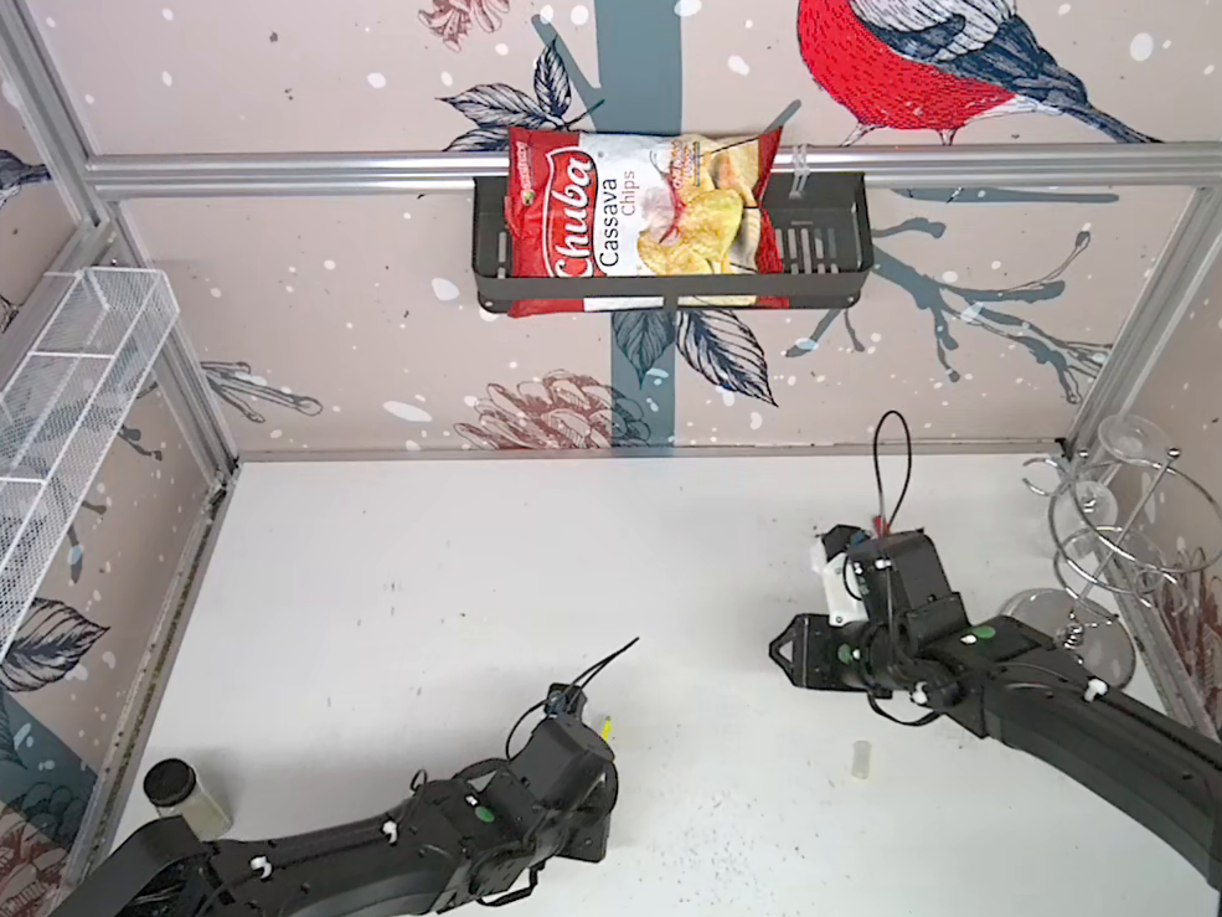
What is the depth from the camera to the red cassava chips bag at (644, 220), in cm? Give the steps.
Physical span: about 16.5 cm
Opposite edges: (641, 132), (647, 308)
Apparent span = sqrt((647 - 641)^2 + (308 - 132)^2) = 176 px
Focal length: about 900 px
Distance = focal length * physical span / apparent span = 900 * 16.5 / 176 = 84.4 cm
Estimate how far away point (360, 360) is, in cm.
115.5
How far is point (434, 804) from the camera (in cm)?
62.5
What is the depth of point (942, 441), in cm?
125.7
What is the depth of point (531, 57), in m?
0.90
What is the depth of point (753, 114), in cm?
94.2
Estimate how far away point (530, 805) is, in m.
0.67
